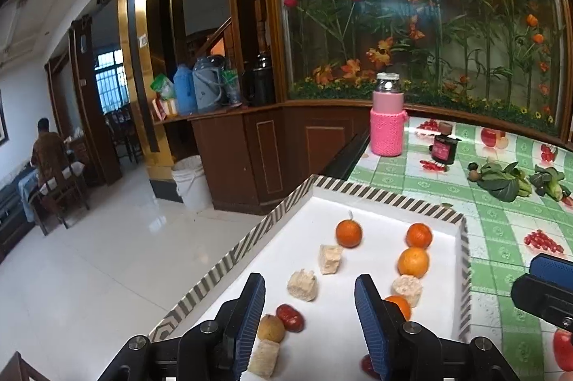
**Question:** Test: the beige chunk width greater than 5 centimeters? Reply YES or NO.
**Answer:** NO

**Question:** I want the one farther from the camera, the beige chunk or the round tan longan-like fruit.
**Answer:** the beige chunk

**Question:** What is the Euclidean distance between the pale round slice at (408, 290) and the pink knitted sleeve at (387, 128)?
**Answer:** 39.1 centimeters

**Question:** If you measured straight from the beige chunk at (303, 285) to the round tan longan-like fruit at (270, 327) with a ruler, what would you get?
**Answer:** 5.0 centimeters

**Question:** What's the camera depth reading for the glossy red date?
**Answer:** 19.5 centimeters

